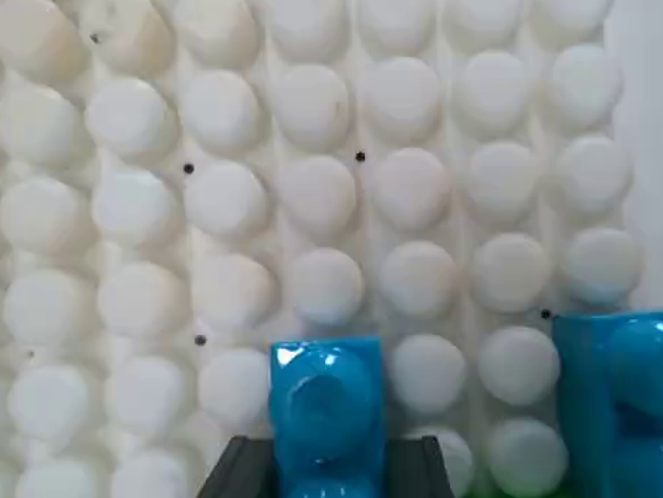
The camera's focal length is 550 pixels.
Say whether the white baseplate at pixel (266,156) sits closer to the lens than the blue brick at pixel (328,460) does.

no

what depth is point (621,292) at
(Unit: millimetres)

178 millimetres

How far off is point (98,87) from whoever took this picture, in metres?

0.201 metres

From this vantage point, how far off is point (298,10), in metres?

0.193 metres

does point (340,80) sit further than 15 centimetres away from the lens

yes

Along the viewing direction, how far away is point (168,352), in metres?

0.190 metres

